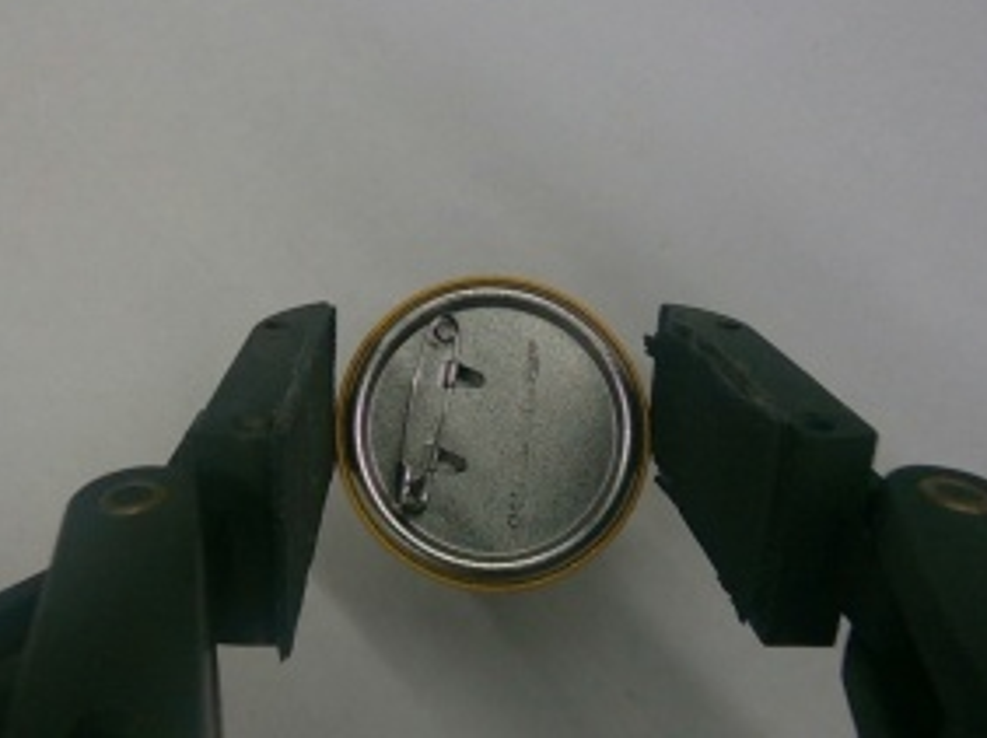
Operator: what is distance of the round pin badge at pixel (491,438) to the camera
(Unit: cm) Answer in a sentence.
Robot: The estimated depth of the round pin badge at pixel (491,438) from the camera is 9.7 cm.
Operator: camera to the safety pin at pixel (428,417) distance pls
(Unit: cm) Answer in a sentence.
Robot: From the lens, the safety pin at pixel (428,417) is about 9.8 cm away.
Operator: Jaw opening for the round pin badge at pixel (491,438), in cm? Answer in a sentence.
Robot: A gripper closing on the round pin badge at pixel (491,438) needs an opening of about 3.9 cm.
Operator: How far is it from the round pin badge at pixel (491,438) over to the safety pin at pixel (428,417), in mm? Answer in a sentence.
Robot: The distance separating the round pin badge at pixel (491,438) and the safety pin at pixel (428,417) is roughly 8 mm.
